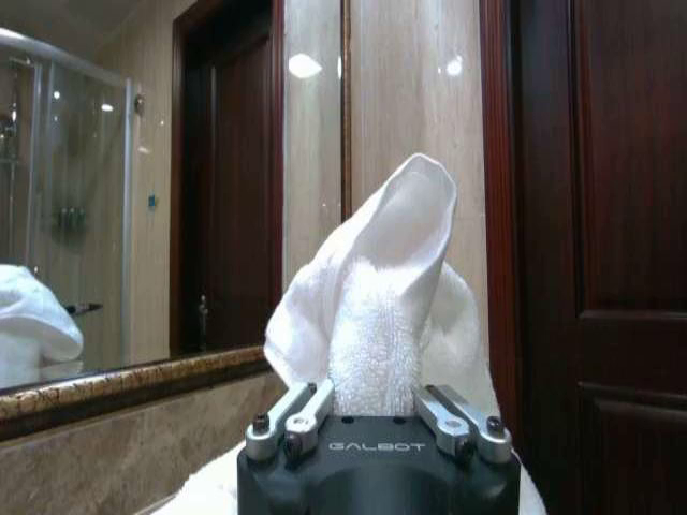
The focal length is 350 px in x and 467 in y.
Input: Between the surface at (x=196, y=93) and the surface at (x=369, y=26), how far is it in metres?
Output: 0.99 m
Input: The surface at (x=267, y=260) — depth in metres?
Output: 1.41 m
Input: Find which of the surface at (x=287, y=190) and the surface at (x=381, y=175) lies farther from the camera.
Output: the surface at (x=287, y=190)
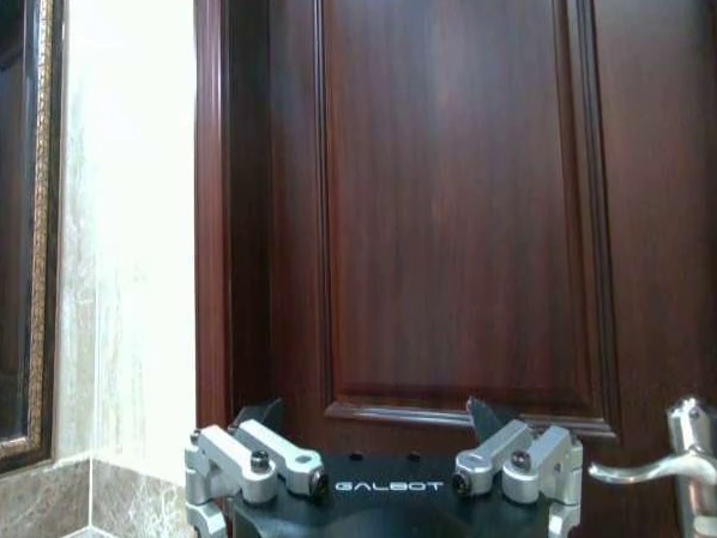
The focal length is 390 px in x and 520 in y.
Input: Between the surface at (x=178, y=369) and the surface at (x=176, y=457), how far is it in metres?
Output: 0.12 m
Input: The surface at (x=178, y=369) — depth in metres?
Output: 0.73 m
Input: Find which of the surface at (x=90, y=62) and the surface at (x=435, y=199) lies farther from the camera.
Output: the surface at (x=90, y=62)
